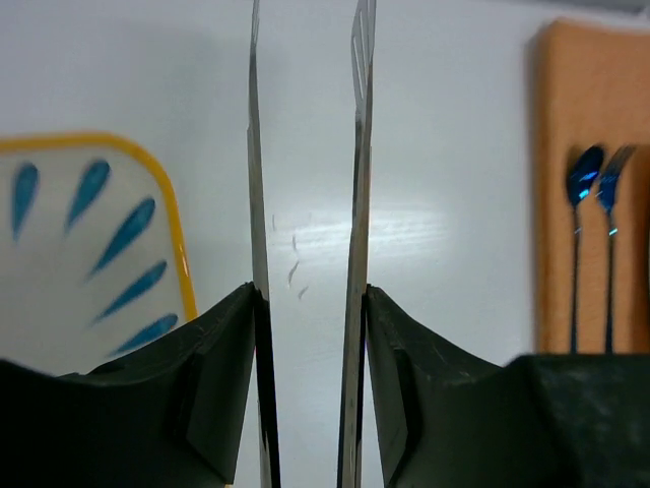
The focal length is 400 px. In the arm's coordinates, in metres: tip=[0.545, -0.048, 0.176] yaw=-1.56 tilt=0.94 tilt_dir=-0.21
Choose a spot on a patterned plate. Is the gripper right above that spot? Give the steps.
Patterned plate: pixel (95, 284)
Where the gripper would land: (263, 279)
Offset right in the image ≈ -0.103 m
Offset up in the image ≈ -0.001 m
Image right, in the arm's axes = (cos(yaw), sin(yaw)) = (cos(-1.56), sin(-1.56)) = (0.011, -1.000)
Image up, in the arm's axes = (-sin(yaw), cos(yaw)) = (1.000, 0.011)
Move = offset right · image right + offset up · image up = -0.103 · (0.011, -1.000) + (-0.001) · (1.000, 0.011) = (-0.002, 0.103) m
Goal = tip + move = (0.545, -0.048) + (-0.002, 0.103) = (0.543, 0.055) m
Distance to move = √((-0.002)² + 0.103²) = 0.103 m
Lined up (within 0.02 m)? 0.103 ≥ 0.02, so no
